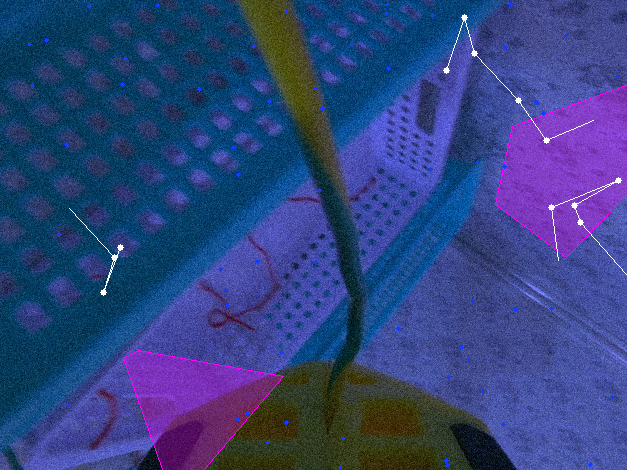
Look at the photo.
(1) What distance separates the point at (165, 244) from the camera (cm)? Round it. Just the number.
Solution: 13
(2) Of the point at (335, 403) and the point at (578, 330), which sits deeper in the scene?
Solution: point at (578, 330)
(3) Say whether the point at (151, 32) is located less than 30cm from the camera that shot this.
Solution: yes
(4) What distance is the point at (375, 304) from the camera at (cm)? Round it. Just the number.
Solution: 66
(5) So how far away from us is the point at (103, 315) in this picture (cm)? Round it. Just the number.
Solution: 12
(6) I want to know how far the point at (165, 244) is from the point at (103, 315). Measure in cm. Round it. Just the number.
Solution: 3
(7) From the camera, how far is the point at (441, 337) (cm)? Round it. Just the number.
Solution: 82
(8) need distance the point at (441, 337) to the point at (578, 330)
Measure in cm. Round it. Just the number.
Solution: 26
